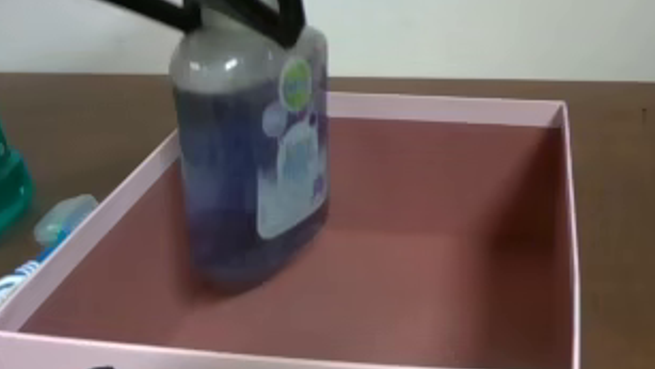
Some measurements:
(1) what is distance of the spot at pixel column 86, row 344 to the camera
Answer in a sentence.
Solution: The estimated depth of the spot at pixel column 86, row 344 from the camera is 23.9 cm.
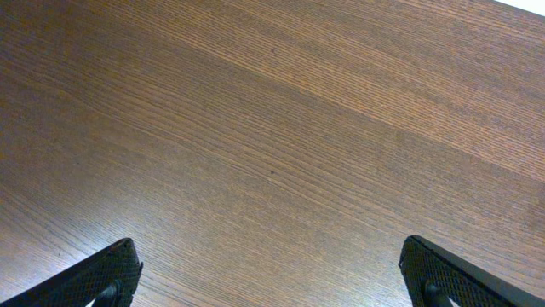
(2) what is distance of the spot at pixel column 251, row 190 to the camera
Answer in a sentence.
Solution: The estimated depth of the spot at pixel column 251, row 190 from the camera is 29.8 cm.
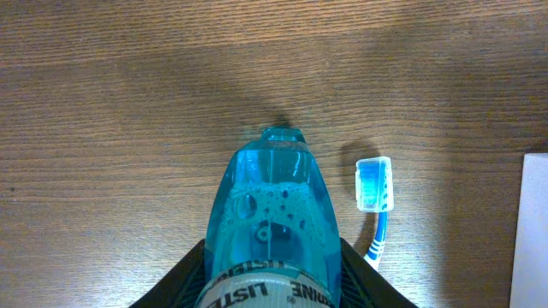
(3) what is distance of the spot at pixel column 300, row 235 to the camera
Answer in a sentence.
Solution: The estimated depth of the spot at pixel column 300, row 235 from the camera is 6.7 cm.
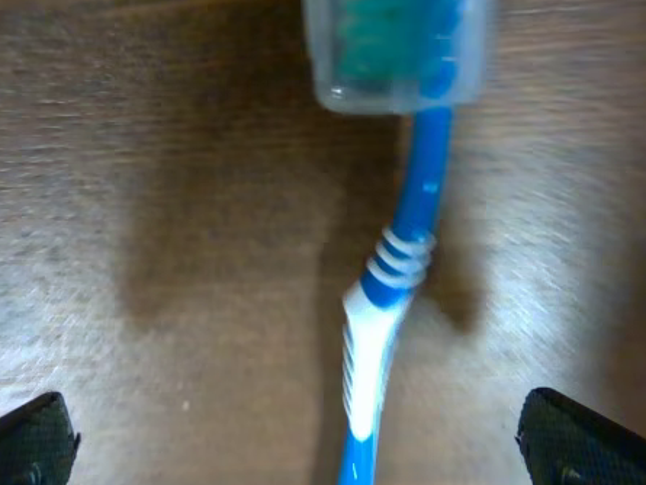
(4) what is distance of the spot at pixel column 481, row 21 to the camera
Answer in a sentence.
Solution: The estimated depth of the spot at pixel column 481, row 21 from the camera is 7.4 cm.
